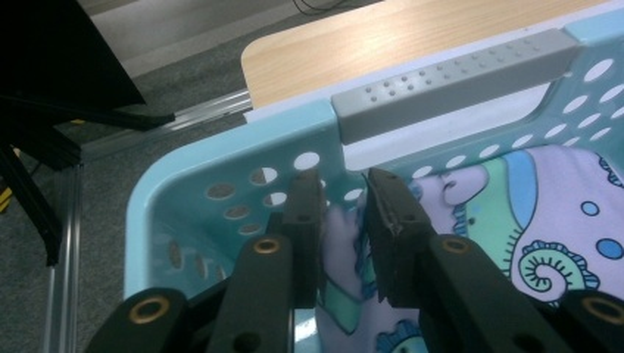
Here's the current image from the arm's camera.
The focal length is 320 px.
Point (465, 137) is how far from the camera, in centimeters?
12.7 cm
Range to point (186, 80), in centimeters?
118.2 cm
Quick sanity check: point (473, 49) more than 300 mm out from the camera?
no
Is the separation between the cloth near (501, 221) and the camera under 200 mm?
yes
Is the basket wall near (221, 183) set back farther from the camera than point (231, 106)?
no
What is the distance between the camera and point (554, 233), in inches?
4.1 in
